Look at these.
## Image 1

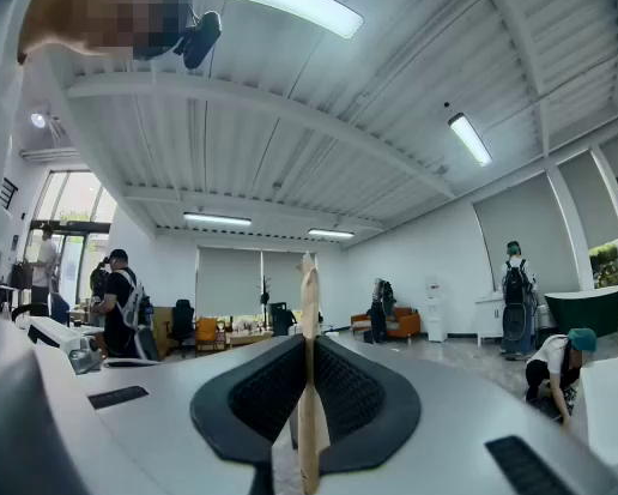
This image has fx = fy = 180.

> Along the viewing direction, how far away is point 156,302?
355 centimeters.
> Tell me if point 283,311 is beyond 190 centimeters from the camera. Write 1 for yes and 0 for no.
1
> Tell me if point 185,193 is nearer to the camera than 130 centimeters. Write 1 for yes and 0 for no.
0
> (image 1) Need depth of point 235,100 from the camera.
120 centimeters.
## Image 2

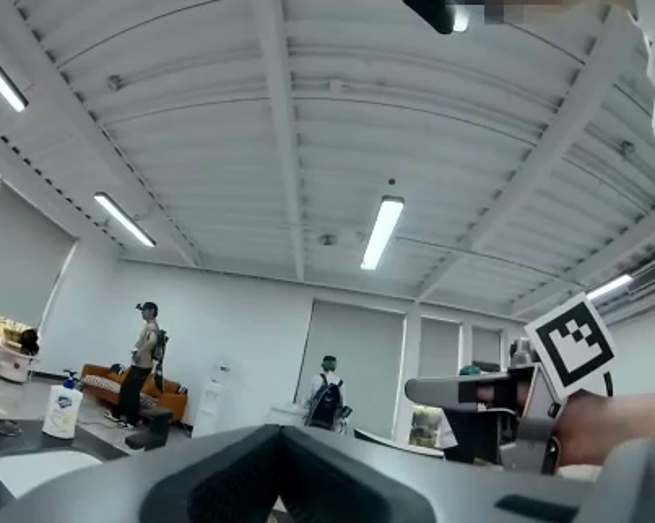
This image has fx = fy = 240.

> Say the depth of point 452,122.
172 centimeters.
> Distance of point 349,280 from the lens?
402 centimeters.
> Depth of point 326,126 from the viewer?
190 centimeters.
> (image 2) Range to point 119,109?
164 centimeters.
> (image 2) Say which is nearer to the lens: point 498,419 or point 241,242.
Point 498,419.
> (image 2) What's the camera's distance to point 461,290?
388 centimeters.
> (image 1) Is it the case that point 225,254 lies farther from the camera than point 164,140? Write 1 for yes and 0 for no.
1
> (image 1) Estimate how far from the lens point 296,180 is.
273 centimeters.
